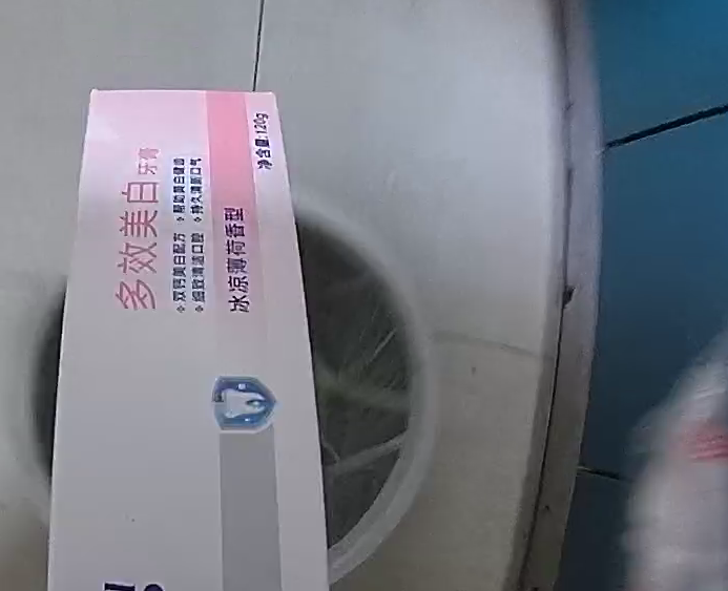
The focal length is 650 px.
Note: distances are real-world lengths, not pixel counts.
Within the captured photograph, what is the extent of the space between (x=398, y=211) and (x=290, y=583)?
59.3cm

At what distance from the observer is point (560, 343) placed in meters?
0.739

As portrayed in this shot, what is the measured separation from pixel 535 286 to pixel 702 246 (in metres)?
0.243

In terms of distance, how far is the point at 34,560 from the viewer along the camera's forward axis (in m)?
0.492

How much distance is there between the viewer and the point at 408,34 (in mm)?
707

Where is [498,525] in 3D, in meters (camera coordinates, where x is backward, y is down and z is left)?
(-0.691, 0.249, -0.162)

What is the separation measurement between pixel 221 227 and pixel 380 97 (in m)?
0.575

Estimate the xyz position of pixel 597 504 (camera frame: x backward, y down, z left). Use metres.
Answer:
(-0.578, 0.184, -0.237)

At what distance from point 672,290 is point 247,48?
1.523 feet

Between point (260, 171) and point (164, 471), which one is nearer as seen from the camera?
point (164, 471)

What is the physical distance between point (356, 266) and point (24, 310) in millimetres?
331

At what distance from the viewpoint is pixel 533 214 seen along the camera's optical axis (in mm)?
744

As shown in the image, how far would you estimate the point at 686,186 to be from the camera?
54.6 cm

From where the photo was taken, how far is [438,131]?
70.4 cm

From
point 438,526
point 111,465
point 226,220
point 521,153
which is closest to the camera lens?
point 111,465

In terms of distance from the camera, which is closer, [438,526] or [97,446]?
[97,446]

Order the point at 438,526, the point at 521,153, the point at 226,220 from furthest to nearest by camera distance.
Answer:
1. the point at 521,153
2. the point at 438,526
3. the point at 226,220

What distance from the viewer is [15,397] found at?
0.504 m

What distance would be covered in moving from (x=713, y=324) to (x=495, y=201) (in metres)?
0.298

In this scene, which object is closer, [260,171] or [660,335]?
[260,171]

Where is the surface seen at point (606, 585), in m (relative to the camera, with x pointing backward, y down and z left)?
(-0.532, 0.247, -0.243)

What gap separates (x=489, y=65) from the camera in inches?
29.38

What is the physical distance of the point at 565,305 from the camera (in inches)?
28.12
